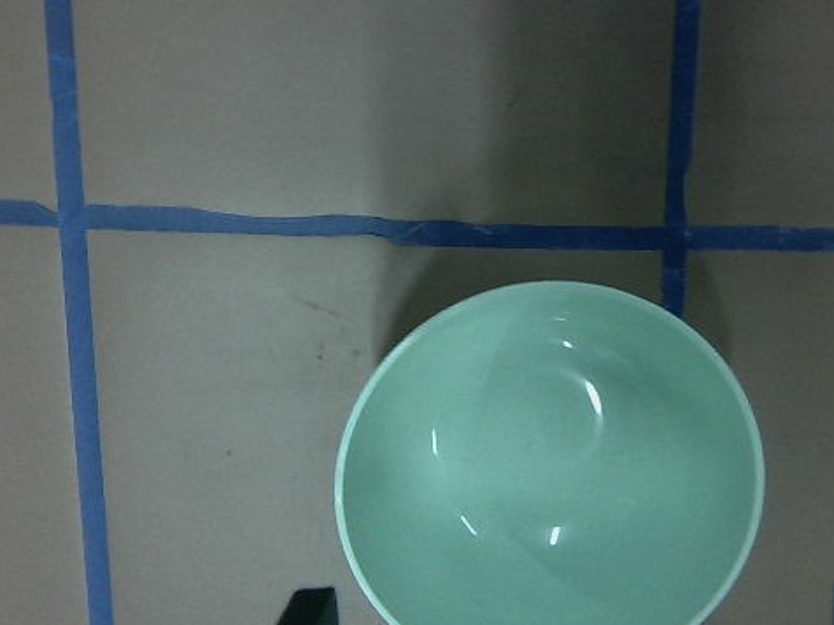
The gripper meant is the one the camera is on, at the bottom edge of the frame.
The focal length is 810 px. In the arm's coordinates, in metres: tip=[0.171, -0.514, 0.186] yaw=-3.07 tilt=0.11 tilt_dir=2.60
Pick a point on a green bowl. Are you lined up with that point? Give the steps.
Green bowl: at (551, 475)
Spot straight below the gripper: (512, 375)
Offset right in the picture ≈ 0.017 m
Offset up in the picture ≈ -0.046 m
Picture right, in the arm's axes = (cos(yaw), sin(yaw)) = (cos(-3.07), sin(-3.07)) = (-0.997, -0.072)
Picture up, in the arm's axes = (-sin(yaw), cos(yaw)) = (0.072, -0.997)
Move = offset right × picture right + offset up × picture up = 0.017 × (-0.997, -0.072) + (-0.046) × (0.072, -0.997) = (-0.020, 0.045) m
Goal = tip + move = (0.171, -0.514) + (-0.020, 0.045) = (0.151, -0.469) m
Distance to move = √((-0.020)² + 0.045²) = 0.049 m
Lined up (within 0.02 m)? 0.049 ≥ 0.02, so no
